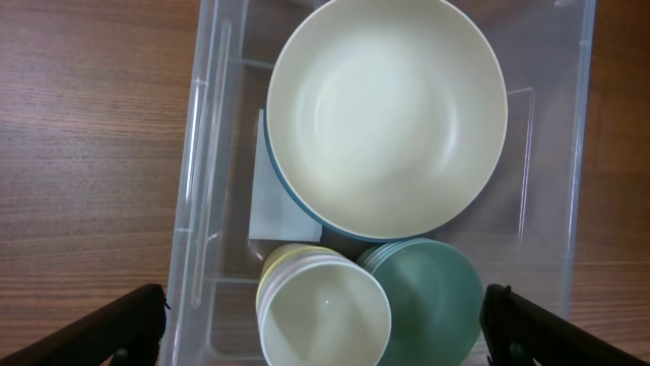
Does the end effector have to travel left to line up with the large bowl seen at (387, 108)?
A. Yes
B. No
B
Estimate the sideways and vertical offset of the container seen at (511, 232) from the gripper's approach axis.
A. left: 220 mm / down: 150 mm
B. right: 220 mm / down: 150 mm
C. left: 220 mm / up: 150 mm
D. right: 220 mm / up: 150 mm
B
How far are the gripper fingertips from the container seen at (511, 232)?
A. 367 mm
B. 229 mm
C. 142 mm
A
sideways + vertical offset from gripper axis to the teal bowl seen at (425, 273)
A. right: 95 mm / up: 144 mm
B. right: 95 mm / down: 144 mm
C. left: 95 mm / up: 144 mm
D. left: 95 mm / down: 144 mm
B
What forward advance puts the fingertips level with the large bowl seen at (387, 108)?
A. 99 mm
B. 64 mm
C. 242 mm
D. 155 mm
C
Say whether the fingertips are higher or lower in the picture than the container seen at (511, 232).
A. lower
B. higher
A
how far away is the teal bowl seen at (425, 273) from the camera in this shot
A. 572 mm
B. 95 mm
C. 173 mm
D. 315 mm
D
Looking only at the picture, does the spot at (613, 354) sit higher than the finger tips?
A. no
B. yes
A
